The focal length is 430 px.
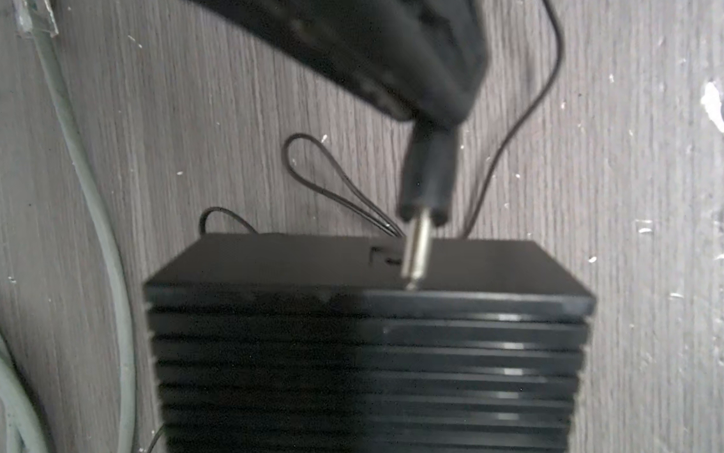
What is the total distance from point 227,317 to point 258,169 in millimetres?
124

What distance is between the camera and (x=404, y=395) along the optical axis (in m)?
0.065

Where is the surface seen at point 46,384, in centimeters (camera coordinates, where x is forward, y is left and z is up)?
(22.5, 17.1, -8.1)

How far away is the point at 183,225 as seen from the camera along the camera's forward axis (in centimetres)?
19.3

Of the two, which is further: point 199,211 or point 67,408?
point 67,408

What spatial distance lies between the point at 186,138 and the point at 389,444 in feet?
0.538

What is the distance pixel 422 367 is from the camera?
0.064 m

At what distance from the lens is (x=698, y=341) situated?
136 millimetres

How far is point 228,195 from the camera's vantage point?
0.609ft

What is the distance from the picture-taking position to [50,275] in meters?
0.220

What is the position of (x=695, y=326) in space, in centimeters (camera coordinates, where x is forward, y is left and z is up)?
(13.6, -10.6, -3.0)

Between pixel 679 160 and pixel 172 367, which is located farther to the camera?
pixel 679 160

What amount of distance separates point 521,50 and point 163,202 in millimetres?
158

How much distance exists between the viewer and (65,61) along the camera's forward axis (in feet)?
0.693

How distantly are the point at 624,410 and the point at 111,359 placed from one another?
22.5 centimetres

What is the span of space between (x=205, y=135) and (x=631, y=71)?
0.160m

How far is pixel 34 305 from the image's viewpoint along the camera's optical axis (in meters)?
0.225

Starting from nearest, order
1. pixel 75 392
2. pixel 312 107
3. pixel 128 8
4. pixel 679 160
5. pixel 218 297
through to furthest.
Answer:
pixel 218 297, pixel 679 160, pixel 312 107, pixel 128 8, pixel 75 392

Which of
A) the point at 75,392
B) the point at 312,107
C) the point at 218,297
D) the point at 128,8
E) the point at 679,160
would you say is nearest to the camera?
the point at 218,297

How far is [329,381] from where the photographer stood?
6.5cm

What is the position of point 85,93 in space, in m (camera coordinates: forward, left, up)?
(0.208, 0.132, 0.059)

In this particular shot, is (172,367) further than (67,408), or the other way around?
(67,408)

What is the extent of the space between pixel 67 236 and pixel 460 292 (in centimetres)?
22.5
